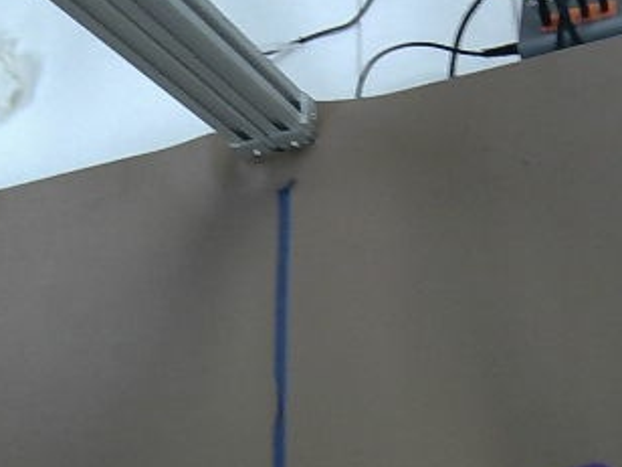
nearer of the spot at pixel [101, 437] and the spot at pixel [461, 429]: the spot at pixel [461, 429]
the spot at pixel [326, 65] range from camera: 875 mm
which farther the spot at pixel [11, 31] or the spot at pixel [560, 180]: the spot at pixel [11, 31]
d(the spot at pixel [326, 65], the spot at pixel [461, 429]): 414 mm
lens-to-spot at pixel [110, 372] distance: 736 mm
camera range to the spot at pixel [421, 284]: 629 mm
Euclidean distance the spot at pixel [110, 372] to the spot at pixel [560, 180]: 374 mm
